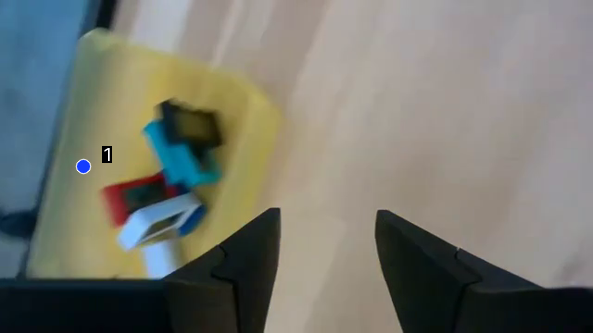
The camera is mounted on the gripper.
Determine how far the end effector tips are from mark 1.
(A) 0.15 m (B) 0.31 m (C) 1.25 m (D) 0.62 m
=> (B) 0.31 m
